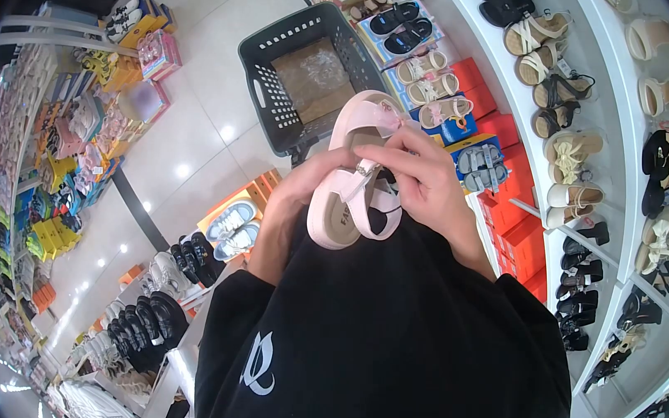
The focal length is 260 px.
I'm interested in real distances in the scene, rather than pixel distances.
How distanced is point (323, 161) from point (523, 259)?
1.321 m

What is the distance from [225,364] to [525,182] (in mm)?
1318

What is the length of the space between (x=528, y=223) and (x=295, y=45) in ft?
4.492

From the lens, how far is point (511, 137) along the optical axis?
1.007 meters

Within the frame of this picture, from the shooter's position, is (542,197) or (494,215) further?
(494,215)

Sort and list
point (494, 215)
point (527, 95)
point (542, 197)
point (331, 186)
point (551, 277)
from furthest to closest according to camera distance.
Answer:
point (494, 215), point (551, 277), point (542, 197), point (527, 95), point (331, 186)

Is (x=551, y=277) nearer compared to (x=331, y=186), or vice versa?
(x=331, y=186)

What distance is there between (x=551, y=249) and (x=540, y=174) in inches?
13.38

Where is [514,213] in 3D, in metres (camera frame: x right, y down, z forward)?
(0.922, 0.021, 1.069)

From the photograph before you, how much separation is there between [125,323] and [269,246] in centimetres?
79.7

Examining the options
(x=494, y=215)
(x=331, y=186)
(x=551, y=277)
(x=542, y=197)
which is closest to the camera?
(x=331, y=186)

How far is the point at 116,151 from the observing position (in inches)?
43.37

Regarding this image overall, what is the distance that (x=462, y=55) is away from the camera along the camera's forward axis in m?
1.016

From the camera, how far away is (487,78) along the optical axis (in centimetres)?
97.5

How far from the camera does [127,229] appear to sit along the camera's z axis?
55.59 inches

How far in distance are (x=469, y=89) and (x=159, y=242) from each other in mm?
2014

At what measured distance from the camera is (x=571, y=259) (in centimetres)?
69.4

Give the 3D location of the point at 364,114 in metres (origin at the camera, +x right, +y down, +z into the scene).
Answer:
(0.036, -0.117, 0.297)

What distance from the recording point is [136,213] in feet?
4.369

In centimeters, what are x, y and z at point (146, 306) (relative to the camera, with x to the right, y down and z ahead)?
(-58.9, 29.9, 58.9)

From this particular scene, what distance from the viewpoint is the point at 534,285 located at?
42.94 inches

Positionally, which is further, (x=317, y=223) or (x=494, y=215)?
(x=494, y=215)

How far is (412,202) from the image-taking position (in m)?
0.244
